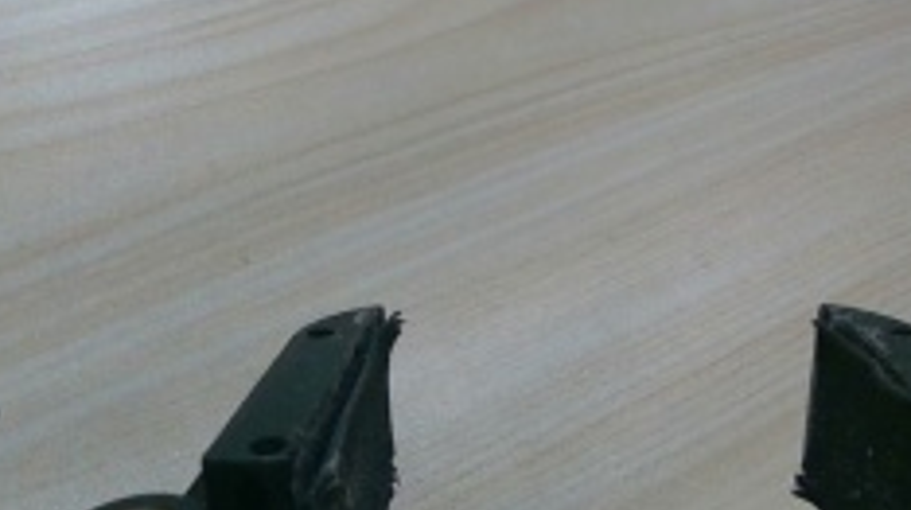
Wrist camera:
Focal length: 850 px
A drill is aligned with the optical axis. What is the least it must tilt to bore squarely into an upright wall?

Around 58°.

